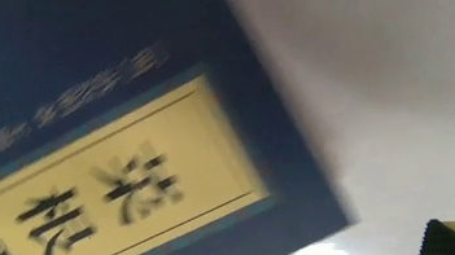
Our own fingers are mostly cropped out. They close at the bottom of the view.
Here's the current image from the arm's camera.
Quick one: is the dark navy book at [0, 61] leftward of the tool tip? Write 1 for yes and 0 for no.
1

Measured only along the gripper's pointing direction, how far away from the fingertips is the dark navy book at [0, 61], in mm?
34mm

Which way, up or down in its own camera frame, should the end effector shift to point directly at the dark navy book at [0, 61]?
Up

